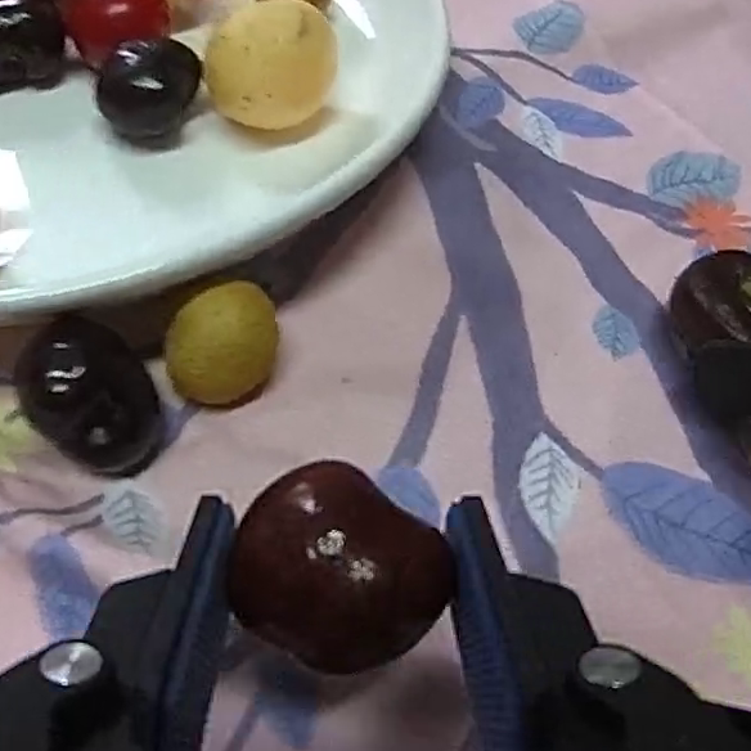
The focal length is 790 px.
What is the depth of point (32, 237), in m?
0.194
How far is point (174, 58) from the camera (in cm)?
21.0
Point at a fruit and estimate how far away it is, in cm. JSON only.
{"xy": [340, 575], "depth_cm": 10.3}
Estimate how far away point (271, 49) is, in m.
0.202
